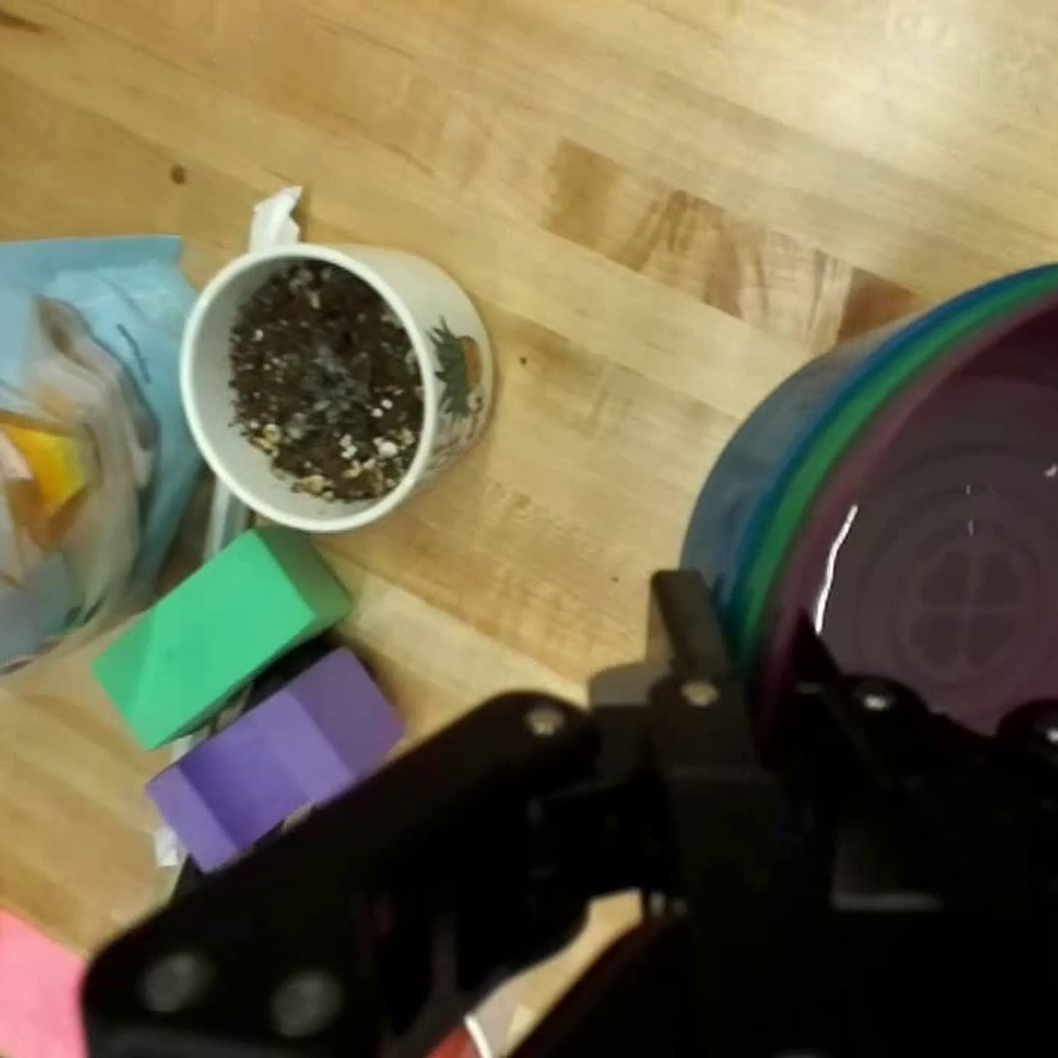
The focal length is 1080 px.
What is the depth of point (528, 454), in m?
0.344
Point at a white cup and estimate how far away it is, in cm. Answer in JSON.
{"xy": [432, 306], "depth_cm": 30.0}
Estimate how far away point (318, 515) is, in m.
0.318
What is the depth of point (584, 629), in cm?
35.5
